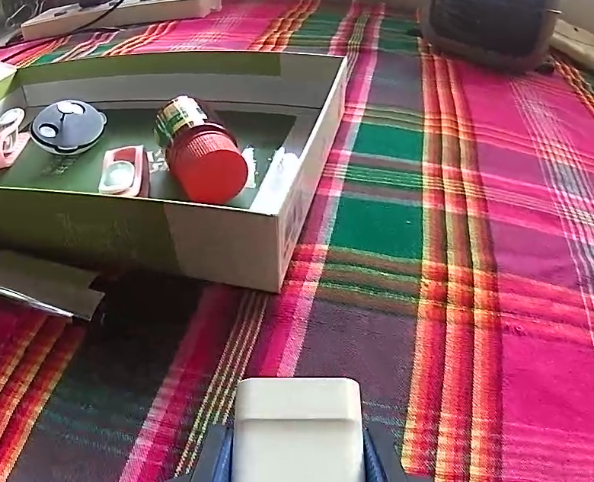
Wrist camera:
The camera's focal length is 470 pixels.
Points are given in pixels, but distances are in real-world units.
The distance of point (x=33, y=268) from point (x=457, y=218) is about 0.179 meters.
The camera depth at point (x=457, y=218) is 0.199 meters.
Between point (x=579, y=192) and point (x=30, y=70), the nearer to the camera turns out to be point (x=579, y=192).
